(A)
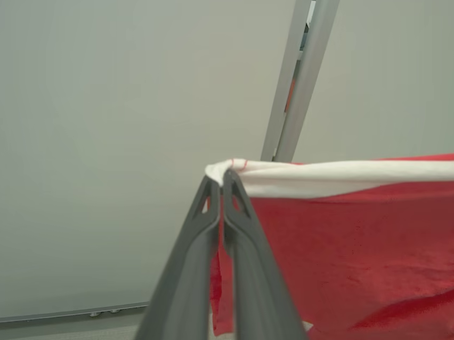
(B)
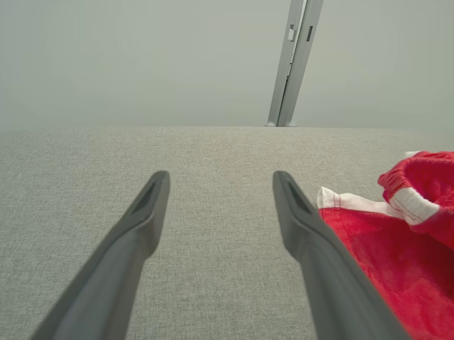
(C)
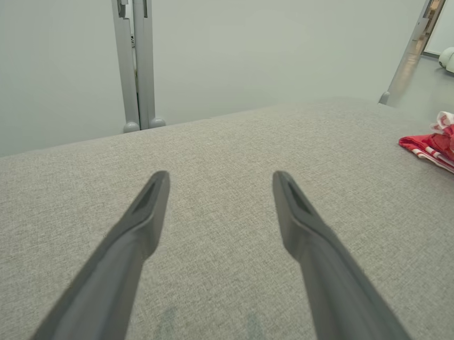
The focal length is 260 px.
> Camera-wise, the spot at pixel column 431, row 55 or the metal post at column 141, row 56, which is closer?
the metal post at column 141, row 56
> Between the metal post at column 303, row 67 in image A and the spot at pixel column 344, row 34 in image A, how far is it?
about 3.4 inches
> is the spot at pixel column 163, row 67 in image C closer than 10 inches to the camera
no
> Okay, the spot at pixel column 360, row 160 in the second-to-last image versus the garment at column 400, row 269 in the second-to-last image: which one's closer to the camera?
the garment at column 400, row 269 in the second-to-last image
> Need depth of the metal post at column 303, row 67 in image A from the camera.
about 19.0 inches
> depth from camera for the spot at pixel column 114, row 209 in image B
about 9.7 inches
